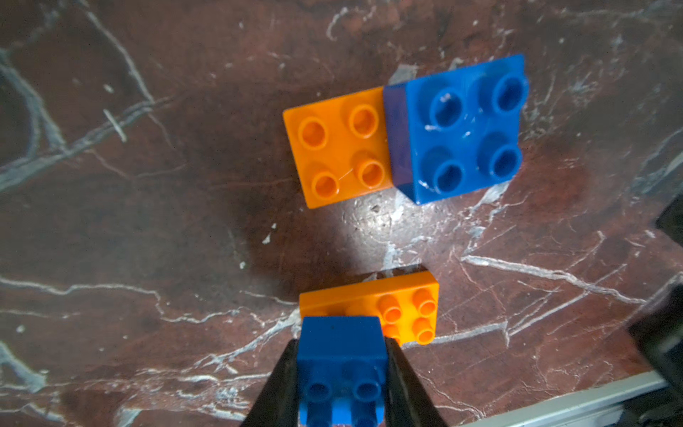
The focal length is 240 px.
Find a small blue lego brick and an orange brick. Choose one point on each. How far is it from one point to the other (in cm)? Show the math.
Small blue lego brick: pixel (451, 113), depth ≈ 6.0 cm
Orange brick: pixel (338, 128), depth ≈ 7.7 cm
Offset in the image plane ≈ 2.9 cm
Depth offset = 7.7 − 6.0 = 1.7 cm
Distance = √(offset in the image plane² + depth offset²) = √(2.9² + 1.7²) = 3.4 cm
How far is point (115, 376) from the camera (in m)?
0.111
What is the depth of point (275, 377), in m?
0.072
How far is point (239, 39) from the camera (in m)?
0.073
